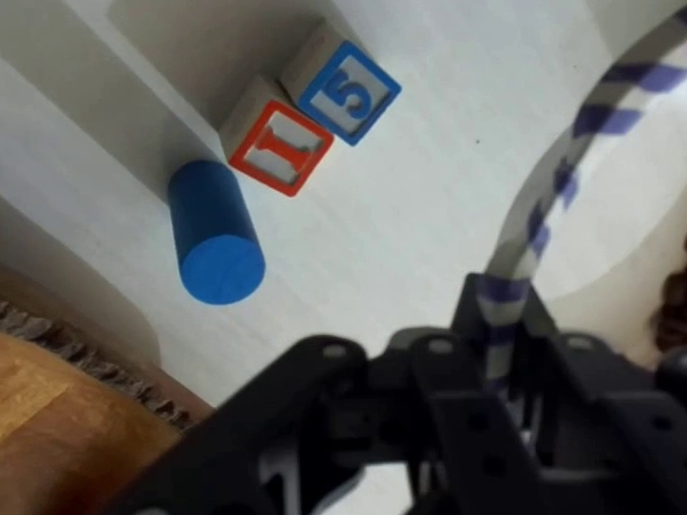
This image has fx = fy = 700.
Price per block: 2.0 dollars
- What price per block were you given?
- The price per block is 2.0 dollars.
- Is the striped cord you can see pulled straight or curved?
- The striped cord is curved.
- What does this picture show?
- It shows a robot gripper with a striped cord above a white surface holding a blue cylinder and two toy blocks.
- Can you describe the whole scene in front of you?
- A blue cylinder and two letter-and-number style blocks, one edged in red and one in blue, sit close together on a white surface. My dark gripper is at the bottom, with a white and purple striped cord curving up from it to the right. Something brown and wood-like with a dark rough edge fills the lower left corner.
- Tell me the distance between the camera and the blue cylinder located at (218,233). Use centimetres.
- around 23.2 cm
